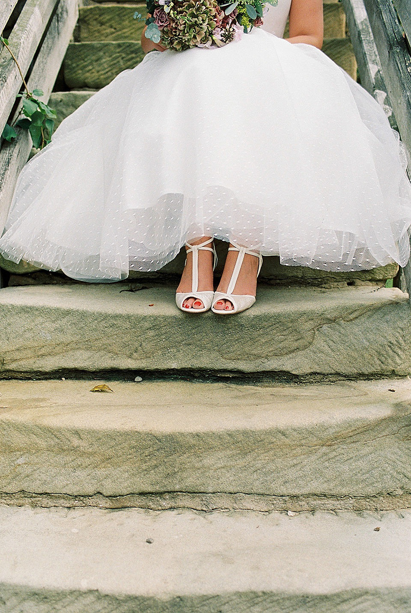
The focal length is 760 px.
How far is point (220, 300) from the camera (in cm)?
164.0
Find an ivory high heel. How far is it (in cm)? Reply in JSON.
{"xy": [194, 280], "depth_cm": 169.4}
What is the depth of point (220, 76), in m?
1.669
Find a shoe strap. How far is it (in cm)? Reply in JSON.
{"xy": [195, 260], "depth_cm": 173.2}
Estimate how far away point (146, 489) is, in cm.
144.5
